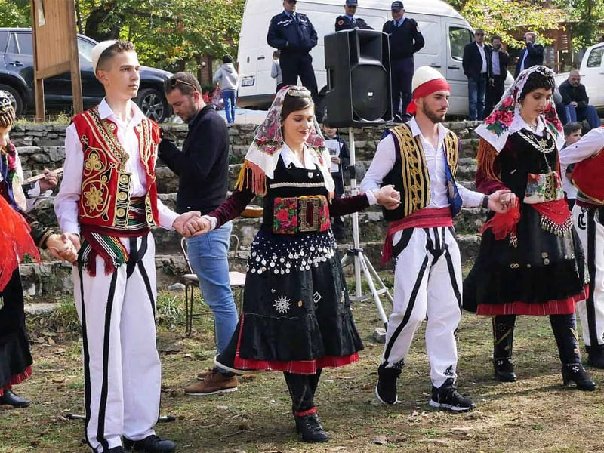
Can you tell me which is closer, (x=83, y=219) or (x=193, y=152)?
(x=83, y=219)

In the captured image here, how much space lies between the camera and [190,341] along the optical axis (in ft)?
24.5

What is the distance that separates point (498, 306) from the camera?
18.6 feet

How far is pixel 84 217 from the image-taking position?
4.21 meters

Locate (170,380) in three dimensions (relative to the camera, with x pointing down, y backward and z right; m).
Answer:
(1.05, -6.24, -0.89)

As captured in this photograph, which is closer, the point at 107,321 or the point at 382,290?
the point at 107,321

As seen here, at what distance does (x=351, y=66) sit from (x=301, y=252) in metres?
3.02

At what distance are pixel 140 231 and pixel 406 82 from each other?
31.0 ft

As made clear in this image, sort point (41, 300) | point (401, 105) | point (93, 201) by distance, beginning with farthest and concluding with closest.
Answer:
1. point (401, 105)
2. point (41, 300)
3. point (93, 201)

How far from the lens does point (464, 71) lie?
586 inches

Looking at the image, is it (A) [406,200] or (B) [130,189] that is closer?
(B) [130,189]

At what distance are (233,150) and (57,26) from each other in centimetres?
277

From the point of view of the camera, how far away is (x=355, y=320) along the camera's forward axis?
27.1 ft

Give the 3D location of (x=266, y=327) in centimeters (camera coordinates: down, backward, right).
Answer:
(49, -452, -17)

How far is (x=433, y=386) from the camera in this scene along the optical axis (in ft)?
17.0

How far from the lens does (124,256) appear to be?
4222 millimetres

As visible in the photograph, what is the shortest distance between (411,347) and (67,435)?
117 inches

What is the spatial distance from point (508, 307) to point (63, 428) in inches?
106

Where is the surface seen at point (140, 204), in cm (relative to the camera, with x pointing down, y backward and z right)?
(-10, -431, -76)

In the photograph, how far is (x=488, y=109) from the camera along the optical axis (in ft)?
50.1

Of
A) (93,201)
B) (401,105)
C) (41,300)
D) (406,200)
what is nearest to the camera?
(93,201)

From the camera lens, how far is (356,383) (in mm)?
5932

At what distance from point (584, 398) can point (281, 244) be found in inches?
83.2
